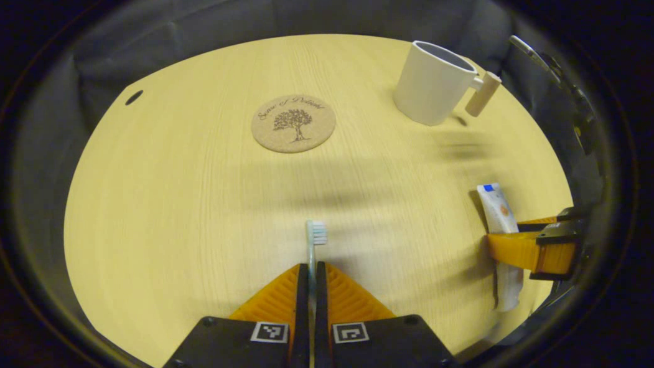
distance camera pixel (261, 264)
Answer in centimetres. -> 14.8cm.
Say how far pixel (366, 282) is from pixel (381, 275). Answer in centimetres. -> 1.5cm.
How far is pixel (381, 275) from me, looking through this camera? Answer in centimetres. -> 15.0cm.
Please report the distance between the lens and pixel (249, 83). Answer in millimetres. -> 254mm.
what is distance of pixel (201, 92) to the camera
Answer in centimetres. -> 24.8cm.
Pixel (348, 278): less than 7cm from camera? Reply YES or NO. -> NO.
